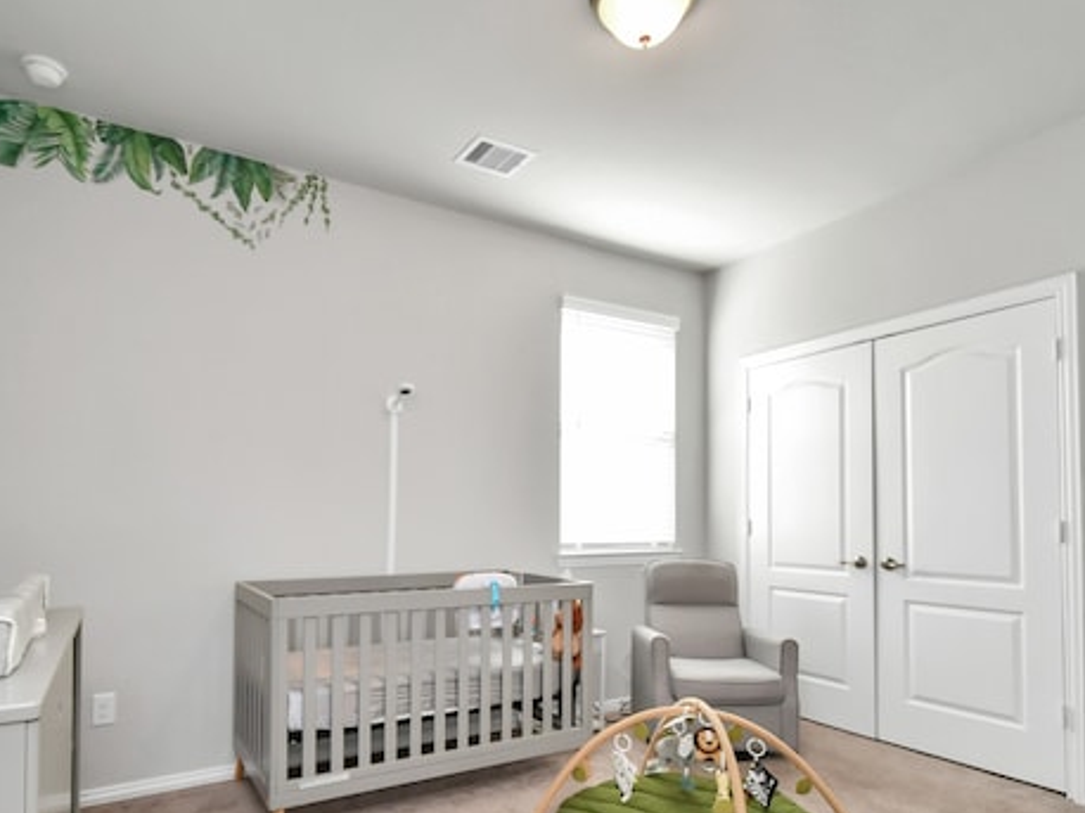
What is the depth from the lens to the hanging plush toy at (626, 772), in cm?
218.6
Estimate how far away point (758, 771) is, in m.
2.162
